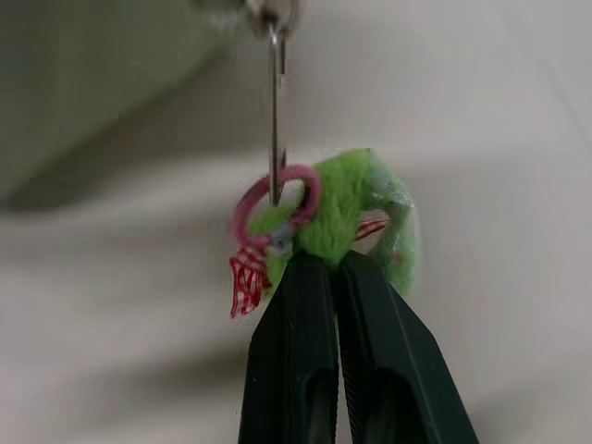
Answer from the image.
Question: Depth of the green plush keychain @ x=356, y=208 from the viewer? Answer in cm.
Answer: 8.7 cm

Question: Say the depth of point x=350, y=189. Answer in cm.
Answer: 8.6 cm

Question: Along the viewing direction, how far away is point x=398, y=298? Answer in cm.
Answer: 7.2 cm

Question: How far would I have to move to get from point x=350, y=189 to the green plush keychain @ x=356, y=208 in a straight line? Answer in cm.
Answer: 0.5 cm

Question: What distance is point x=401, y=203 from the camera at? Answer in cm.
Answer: 8.9 cm

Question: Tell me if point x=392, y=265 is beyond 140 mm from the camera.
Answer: No

